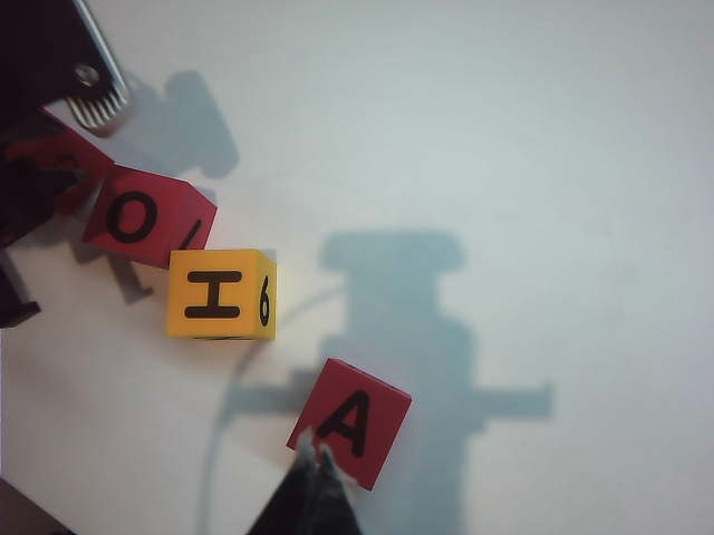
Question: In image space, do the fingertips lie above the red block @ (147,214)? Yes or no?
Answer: no

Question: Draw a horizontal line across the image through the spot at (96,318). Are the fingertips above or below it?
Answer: below

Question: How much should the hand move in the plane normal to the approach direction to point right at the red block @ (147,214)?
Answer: 12.1 cm to the left, 4.8 cm down

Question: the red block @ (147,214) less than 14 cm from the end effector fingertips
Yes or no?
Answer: no

